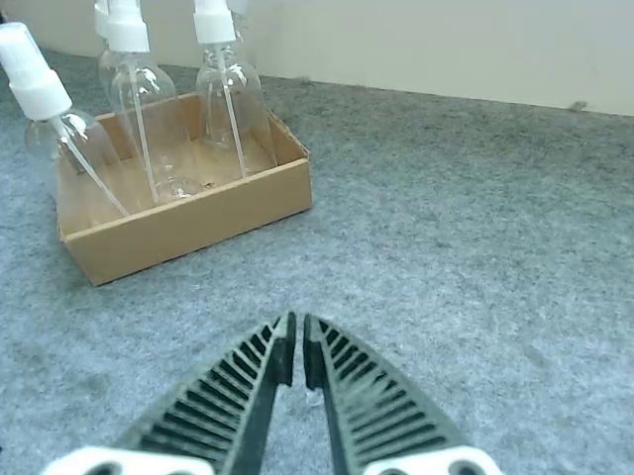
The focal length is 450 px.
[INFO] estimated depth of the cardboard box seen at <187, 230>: 27.9 cm
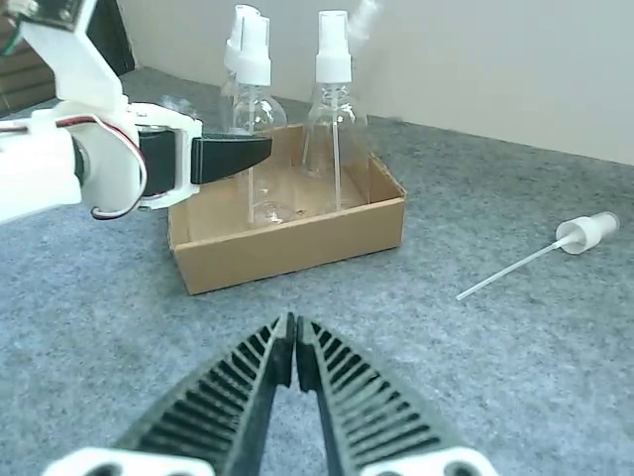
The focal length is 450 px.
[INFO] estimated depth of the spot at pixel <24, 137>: 17.2 cm
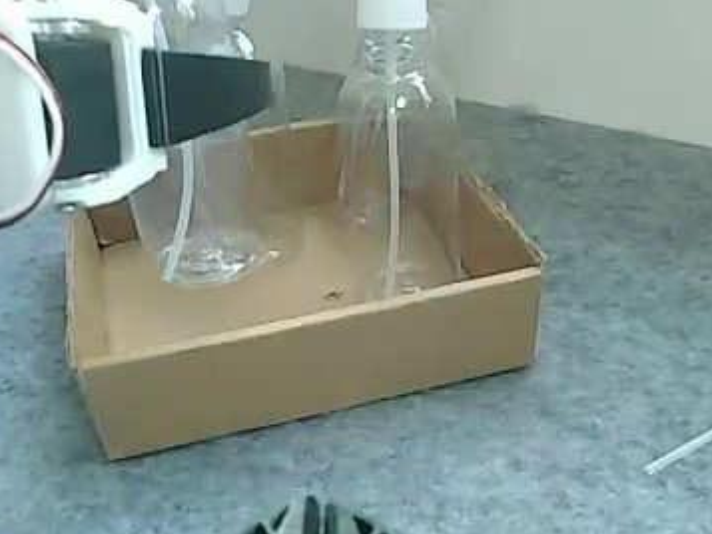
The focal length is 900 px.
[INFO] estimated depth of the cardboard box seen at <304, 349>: 28.6 cm
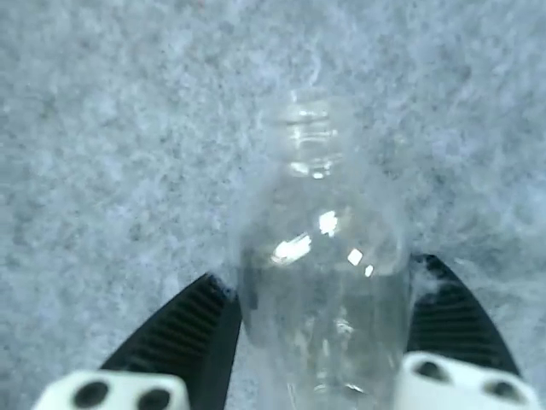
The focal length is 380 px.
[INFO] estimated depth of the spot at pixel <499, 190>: 10.8 cm
